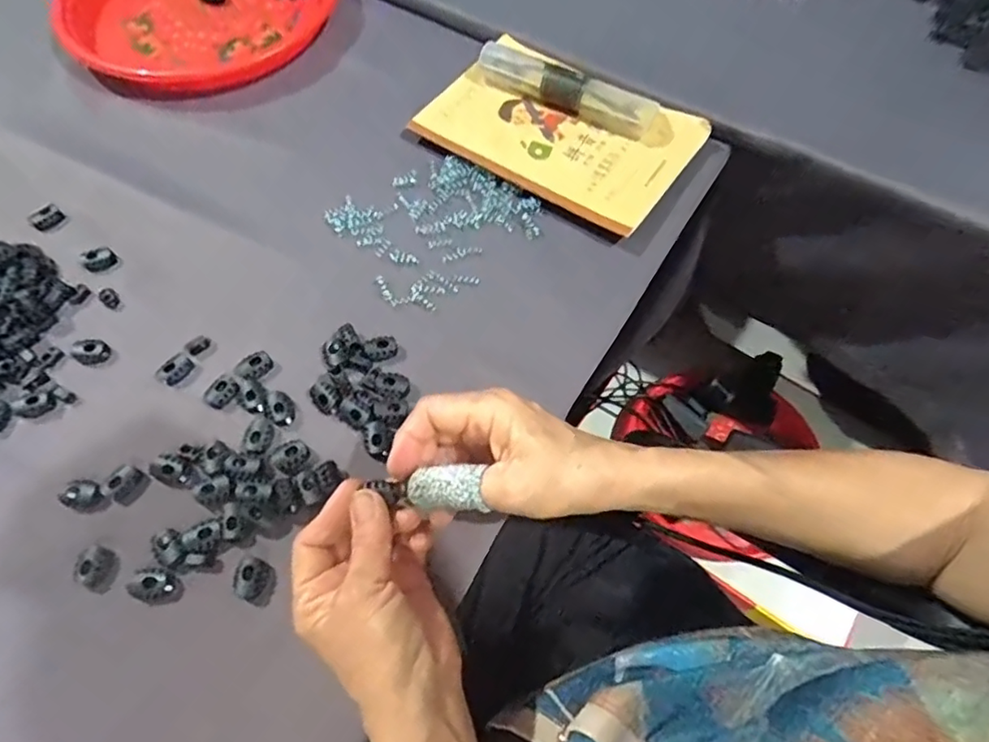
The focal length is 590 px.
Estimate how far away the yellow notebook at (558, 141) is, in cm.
48.6
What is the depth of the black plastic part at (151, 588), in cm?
32.9
